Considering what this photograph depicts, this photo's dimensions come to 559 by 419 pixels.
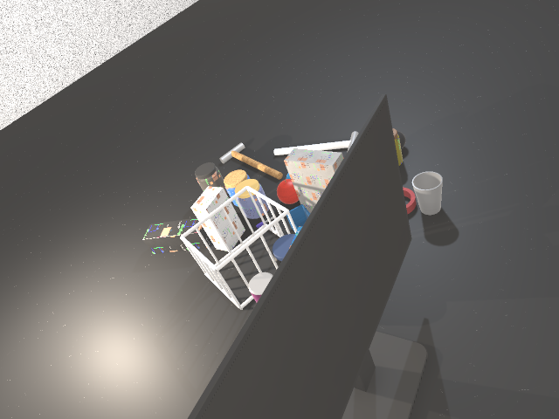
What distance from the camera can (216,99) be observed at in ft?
7.14

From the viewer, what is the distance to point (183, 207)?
155.7 centimetres

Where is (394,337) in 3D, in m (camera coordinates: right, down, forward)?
(0.248, 0.276, 0.918)

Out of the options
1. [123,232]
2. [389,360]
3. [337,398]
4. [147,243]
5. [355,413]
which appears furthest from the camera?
[123,232]

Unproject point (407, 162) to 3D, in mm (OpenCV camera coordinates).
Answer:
(403, -147, 1341)

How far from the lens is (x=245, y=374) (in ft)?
1.55

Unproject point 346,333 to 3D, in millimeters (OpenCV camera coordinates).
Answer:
(110, 206, 703)

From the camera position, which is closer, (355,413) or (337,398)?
(337,398)

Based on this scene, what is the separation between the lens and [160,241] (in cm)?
135.9

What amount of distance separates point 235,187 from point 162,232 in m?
0.28

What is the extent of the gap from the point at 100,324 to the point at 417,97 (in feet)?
4.38

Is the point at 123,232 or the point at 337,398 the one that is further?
the point at 123,232

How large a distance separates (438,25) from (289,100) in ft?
2.60

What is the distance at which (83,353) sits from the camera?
118.7cm

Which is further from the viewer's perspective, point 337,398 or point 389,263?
point 389,263

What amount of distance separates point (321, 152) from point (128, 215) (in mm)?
870

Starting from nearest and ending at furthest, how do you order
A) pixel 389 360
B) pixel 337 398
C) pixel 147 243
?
pixel 337 398
pixel 389 360
pixel 147 243

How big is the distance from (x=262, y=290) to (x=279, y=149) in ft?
2.40

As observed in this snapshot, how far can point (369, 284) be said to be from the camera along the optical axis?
2.514ft

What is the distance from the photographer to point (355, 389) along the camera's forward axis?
0.86m

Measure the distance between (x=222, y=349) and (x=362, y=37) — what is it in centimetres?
175.3

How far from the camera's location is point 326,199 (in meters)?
0.59

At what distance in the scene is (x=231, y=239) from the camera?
129.4 centimetres
